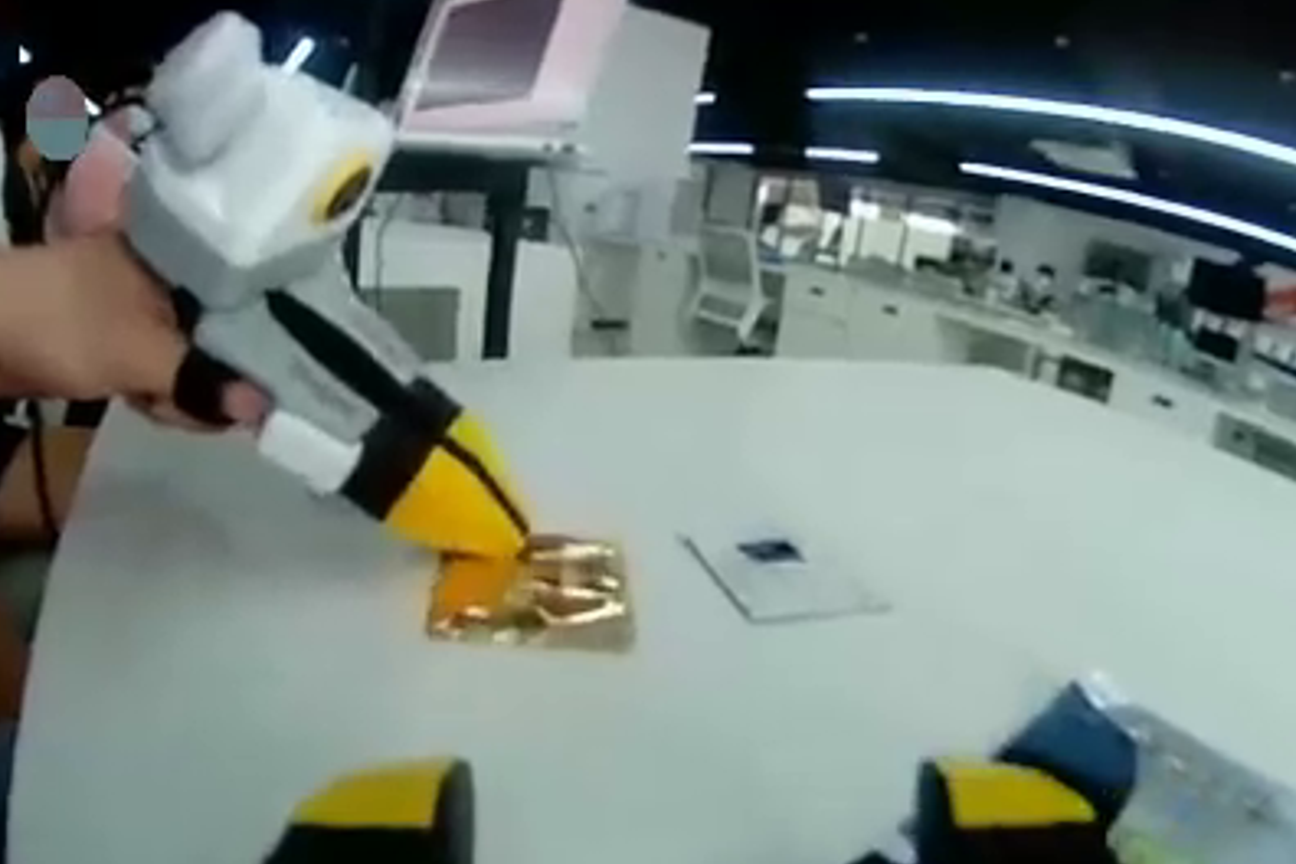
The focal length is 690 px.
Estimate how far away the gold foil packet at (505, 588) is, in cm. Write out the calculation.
Real size ~ 6.4 cm
Endpoints: (436, 584), (625, 595)
Apparent size = sqrt((625 - 436)**2 + (595 - 584)**2) = 189 px
Distance from the camera = focal length * real size / apparent size = 690 * 6.4 / 189 = 23.4 cm
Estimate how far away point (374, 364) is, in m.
0.204
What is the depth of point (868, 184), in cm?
466.7
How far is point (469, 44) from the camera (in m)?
0.674
